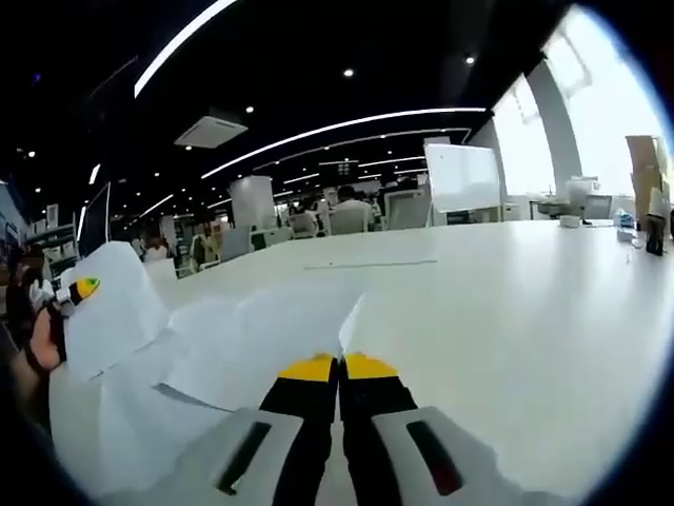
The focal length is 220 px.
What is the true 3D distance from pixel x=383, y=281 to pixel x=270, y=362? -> approx 22.2 centimetres
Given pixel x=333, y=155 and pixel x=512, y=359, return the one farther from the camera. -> Pixel x=333, y=155, by depth.
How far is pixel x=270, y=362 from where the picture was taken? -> It's roughly 17.2 centimetres from the lens.
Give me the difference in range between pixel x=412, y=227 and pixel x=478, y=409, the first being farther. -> by 103.0 centimetres
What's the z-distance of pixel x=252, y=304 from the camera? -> It's 32.1 centimetres away.
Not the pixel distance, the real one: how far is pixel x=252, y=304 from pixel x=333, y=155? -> 580.7 centimetres or so.
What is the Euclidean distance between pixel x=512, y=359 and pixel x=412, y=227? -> It comes to 106.2 centimetres.
